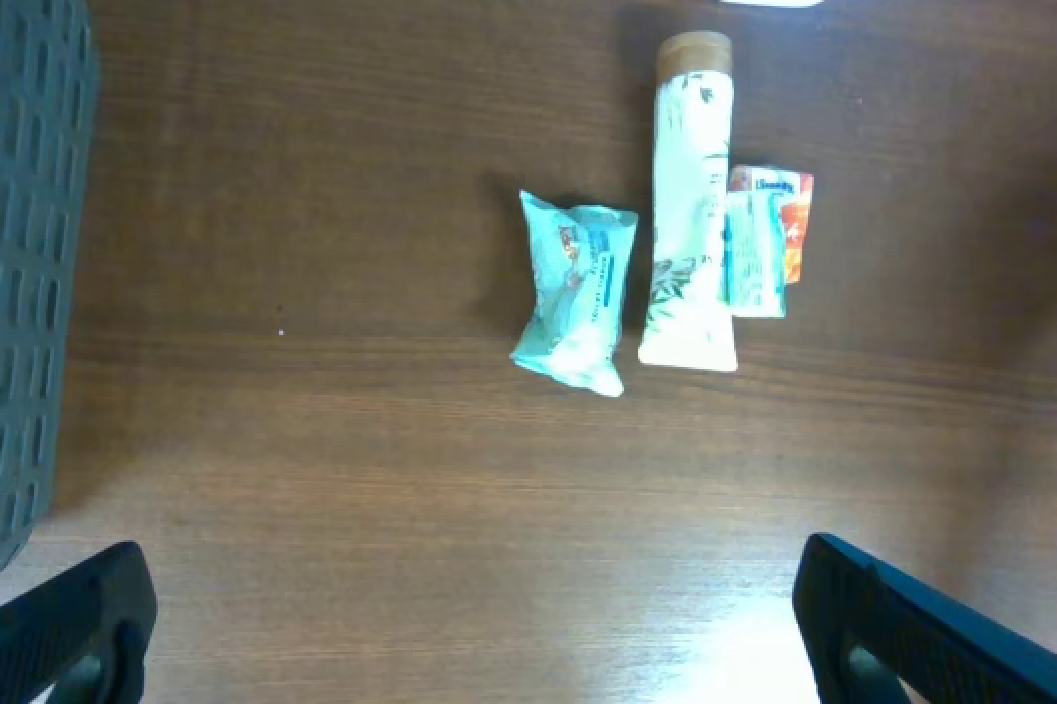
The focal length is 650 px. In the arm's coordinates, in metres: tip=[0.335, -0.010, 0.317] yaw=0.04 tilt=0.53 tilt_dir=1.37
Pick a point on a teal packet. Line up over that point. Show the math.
Teal packet: pixel (582, 235)
Spot straight below the gripper: (409, 424)
Error right in the picture: about 0.100 m
Error up in the picture: about 0.115 m
Picture right, in the arm's axes = (cos(yaw), sin(yaw)) = (cos(0.04), sin(0.04)) = (0.999, 0.040)
Picture up, in the arm's axes = (-sin(yaw), cos(yaw)) = (-0.040, 0.999)
Move = error right * picture right + error up * picture up = 0.100 * (0.999, 0.040) + 0.115 * (-0.040, 0.999) = (0.095, 0.119) m
New position = tip + move = (0.335, -0.010) + (0.095, 0.119) = (0.430, 0.109) m
Length of the move = sqrt(0.095^2 + 0.119^2) = 0.152 m
Lined up to begin with (within 0.02 m)? 0.152 >= 0.02, so no
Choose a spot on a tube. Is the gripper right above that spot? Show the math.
Tube: pixel (688, 341)
Spot straight below the gripper: (409, 424)
Error right in the picture: about 0.169 m
Error up in the picture: about 0.053 m
Picture right, in the arm's axes = (cos(yaw), sin(yaw)) = (cos(0.04), sin(0.04)) = (0.999, 0.040)
Picture up, in the arm's axes = (-sin(yaw), cos(yaw)) = (-0.040, 0.999)
Move = error right * picture right + error up * picture up = 0.169 * (0.999, 0.040) + 0.053 * (-0.040, 0.999) = (0.167, 0.060) m
New position = tip + move = (0.335, -0.010) + (0.167, 0.060) = (0.502, 0.050) m
Length of the move = sqrt(0.167^2 + 0.060^2) = 0.177 m
Lined up (within 0.02 m)? 0.177 >= 0.02, so no
